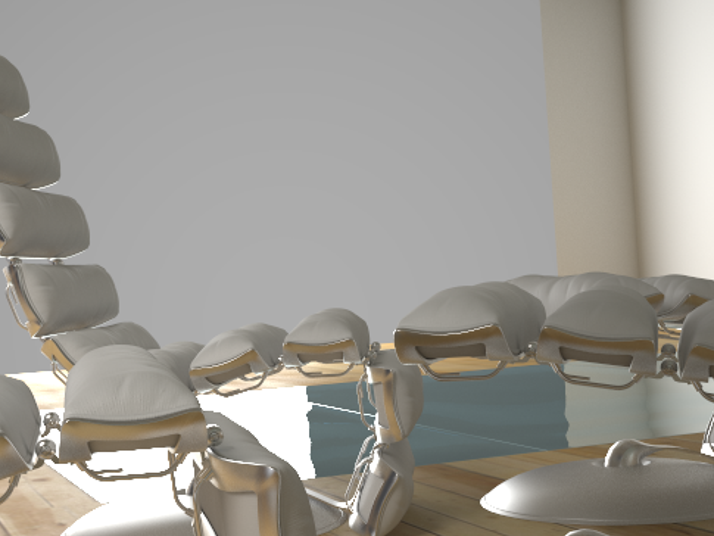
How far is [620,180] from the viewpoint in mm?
9275

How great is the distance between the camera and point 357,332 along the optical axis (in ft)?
7.75

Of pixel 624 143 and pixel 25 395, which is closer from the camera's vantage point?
pixel 25 395

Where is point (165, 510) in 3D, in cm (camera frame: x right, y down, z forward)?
(-35, 44, 236)

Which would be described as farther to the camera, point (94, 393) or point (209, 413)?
point (209, 413)

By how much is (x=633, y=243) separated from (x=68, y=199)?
7.13 metres

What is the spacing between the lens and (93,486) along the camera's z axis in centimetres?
306

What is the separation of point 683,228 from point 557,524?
6.79 meters

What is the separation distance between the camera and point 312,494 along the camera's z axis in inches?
97.7

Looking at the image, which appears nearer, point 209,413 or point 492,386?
point 209,413

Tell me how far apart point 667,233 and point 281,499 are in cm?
816

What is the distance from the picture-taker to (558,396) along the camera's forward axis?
178 inches

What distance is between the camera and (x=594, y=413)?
397cm

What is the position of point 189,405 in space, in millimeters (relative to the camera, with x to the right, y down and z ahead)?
(-145, 119, 1123)

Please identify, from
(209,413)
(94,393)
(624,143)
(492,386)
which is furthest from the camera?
(624,143)

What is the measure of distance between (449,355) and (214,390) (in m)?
0.88

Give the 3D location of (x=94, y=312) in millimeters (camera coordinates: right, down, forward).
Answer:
(-518, 89, 2554)

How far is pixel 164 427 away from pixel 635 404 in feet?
10.6

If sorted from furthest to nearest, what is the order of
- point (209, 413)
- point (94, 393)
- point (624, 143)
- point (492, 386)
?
point (624, 143) > point (492, 386) > point (209, 413) > point (94, 393)

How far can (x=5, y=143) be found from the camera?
2360 mm

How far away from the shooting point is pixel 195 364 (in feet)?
7.30

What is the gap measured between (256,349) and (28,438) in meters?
0.95

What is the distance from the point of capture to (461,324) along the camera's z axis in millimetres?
1482
